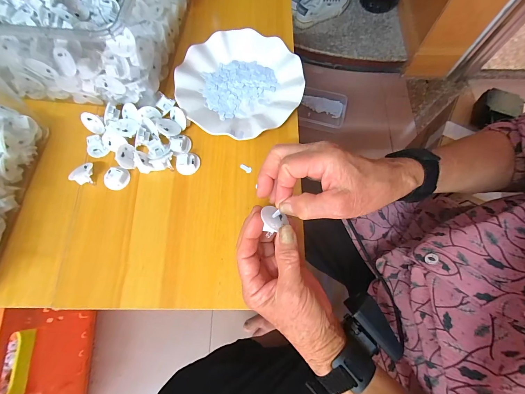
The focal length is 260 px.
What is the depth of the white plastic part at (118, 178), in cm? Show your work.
Edges: (103, 178), (130, 178)
Physical size: about 3.6 cm
Size in pixels = 130 - 103 = 27 px
Distance = focal length * physical size / size in pixels = 260 * 3.6 / 27 = 34.7 cm
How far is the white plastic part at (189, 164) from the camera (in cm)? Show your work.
Edges: (175, 163), (200, 163)
Physical size: about 3.3 cm
Size in pixels = 200 - 175 = 25 px
Distance = focal length * physical size / size in pixels = 260 * 3.3 / 25 = 34.3 cm
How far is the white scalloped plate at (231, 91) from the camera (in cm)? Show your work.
Edges: (174, 84), (305, 84)
Physical size: about 19.3 cm
Size in pixels = 305 - 174 = 131 px
Distance = focal length * physical size / size in pixels = 260 * 19.3 / 131 = 38.3 cm
